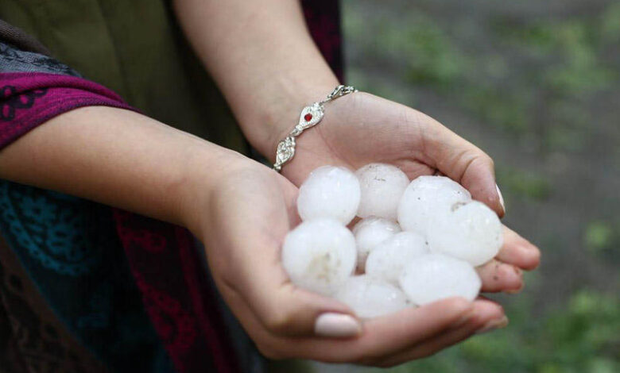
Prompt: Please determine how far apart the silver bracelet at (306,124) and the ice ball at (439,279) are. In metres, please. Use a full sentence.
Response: As the crow flies, the silver bracelet at (306,124) to the ice ball at (439,279) is 0.139 metres.

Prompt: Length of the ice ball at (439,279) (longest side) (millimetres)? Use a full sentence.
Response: Judging from the image, the ice ball at (439,279) is about 38 millimetres long.

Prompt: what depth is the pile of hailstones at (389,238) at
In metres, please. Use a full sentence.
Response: The pile of hailstones at (389,238) is at a depth of 0.518 metres.

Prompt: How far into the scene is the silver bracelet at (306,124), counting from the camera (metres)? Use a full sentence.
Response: Seen from the camera, the silver bracelet at (306,124) lies at a depth of 0.571 metres.

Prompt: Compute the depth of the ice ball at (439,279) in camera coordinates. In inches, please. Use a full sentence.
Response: Along the camera's viewing axis, the ice ball at (439,279) is 18.7 inches out.

